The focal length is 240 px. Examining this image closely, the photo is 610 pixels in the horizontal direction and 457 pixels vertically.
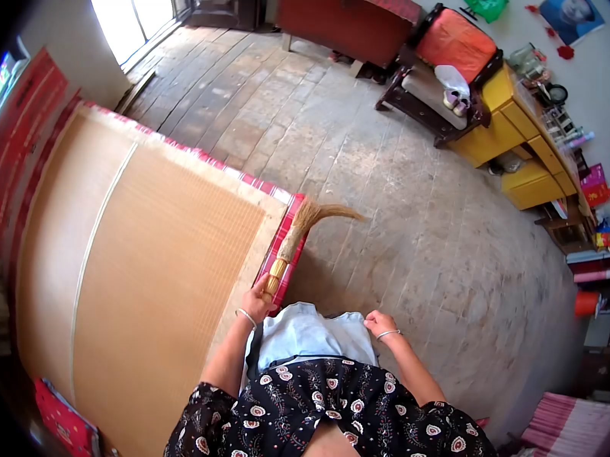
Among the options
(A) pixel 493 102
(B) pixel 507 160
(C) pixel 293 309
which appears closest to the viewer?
(C) pixel 293 309

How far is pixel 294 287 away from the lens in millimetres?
1314

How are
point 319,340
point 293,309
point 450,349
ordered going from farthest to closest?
point 450,349
point 293,309
point 319,340

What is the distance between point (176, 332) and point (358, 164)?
137.9 cm

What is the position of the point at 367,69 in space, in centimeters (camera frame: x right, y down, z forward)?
(45.0, -123.3, 146.8)

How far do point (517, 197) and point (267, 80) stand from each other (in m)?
2.576

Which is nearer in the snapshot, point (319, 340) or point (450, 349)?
point (319, 340)

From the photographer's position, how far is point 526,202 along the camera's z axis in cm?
163.9

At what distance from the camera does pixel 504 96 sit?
94.4 cm

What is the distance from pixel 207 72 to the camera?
1.405 meters

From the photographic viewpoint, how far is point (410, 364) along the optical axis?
40.0 cm

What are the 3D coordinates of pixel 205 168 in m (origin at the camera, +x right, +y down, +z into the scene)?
(-0.385, -0.226, 0.830)

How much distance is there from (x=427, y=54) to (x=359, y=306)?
6.077 feet

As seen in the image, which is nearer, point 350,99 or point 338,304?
point 338,304

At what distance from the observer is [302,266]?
4.282 ft

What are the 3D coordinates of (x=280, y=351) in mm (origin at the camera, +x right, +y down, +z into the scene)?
(-53, 242, 421)

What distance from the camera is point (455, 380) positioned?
1281mm

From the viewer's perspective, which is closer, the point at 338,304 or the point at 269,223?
the point at 269,223

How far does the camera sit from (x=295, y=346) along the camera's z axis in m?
0.422

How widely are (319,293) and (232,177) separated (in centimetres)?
82.5

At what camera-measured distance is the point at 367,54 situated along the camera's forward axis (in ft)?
4.701

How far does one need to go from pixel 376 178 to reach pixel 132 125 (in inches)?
57.66

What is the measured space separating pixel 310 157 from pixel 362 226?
53.5 centimetres
